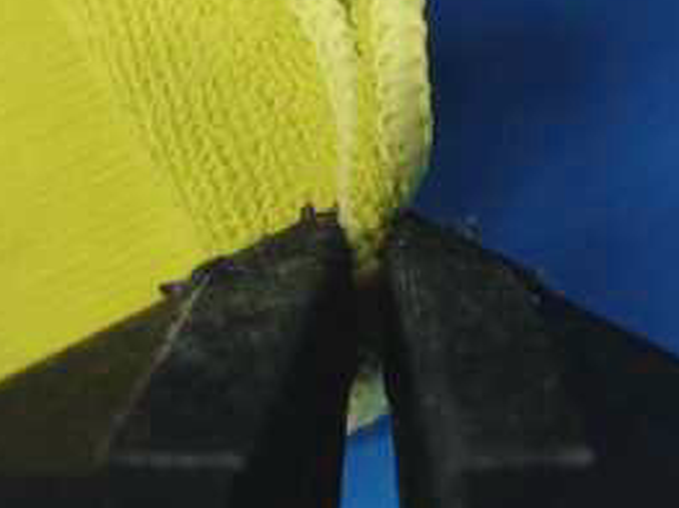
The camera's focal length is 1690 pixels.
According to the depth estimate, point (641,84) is 21.7 cm from the camera.
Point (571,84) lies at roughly 21.8 cm from the camera.
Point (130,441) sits 9.1 cm from the camera.
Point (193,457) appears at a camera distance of 8.9 cm.
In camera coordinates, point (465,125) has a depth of 21.7 cm.
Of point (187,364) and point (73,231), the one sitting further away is point (73,231).
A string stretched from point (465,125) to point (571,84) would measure 1.5 cm.
